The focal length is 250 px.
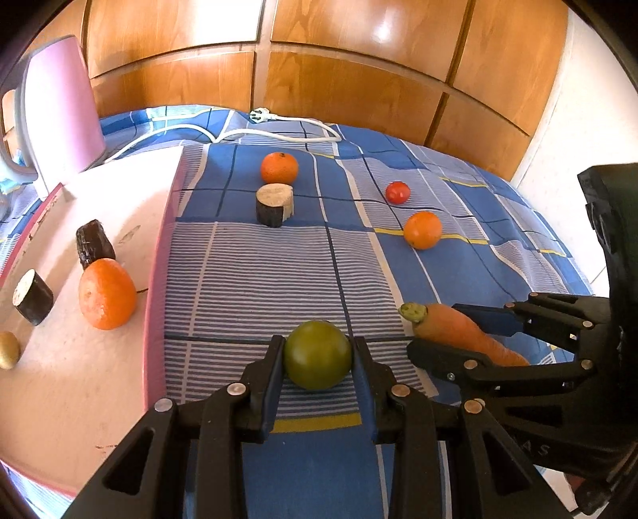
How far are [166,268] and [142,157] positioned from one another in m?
0.162

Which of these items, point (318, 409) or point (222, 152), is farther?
point (222, 152)

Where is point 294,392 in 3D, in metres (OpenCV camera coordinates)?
(-0.011, 0.057, 0.113)

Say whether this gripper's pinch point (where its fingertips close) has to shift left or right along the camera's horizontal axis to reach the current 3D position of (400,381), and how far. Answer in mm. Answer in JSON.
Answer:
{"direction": "right", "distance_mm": 47}

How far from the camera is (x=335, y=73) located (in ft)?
1.090

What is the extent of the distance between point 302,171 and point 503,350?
0.256m

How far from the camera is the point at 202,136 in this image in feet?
0.998

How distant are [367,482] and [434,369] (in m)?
0.070

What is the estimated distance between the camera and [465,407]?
0.204 feet

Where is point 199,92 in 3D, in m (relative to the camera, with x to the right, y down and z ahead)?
(-0.215, -0.340, 0.314)

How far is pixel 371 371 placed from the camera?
8.9 centimetres

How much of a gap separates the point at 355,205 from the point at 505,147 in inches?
24.21

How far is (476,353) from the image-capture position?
9.9cm

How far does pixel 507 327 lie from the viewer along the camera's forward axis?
0.121m

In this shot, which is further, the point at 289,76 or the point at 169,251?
the point at 289,76

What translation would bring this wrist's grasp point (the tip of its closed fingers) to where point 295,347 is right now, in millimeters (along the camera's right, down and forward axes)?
(-9, -5, -26)

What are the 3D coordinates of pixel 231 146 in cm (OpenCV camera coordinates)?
(-10.1, -15.6, 24.9)

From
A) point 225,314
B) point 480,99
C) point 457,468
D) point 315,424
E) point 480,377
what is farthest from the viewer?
point 480,99

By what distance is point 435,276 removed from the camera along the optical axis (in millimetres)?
190

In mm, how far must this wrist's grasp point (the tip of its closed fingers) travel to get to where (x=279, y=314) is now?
28

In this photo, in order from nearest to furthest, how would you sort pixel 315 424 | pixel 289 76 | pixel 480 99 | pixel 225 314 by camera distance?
pixel 315 424, pixel 225 314, pixel 289 76, pixel 480 99

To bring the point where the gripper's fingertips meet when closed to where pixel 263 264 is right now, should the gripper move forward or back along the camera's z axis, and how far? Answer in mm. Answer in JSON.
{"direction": "forward", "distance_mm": 36}

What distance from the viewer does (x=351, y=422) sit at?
0.351ft

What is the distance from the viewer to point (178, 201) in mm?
188

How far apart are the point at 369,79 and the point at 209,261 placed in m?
0.447

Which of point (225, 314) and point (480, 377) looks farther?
point (225, 314)

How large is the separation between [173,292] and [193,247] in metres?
0.042
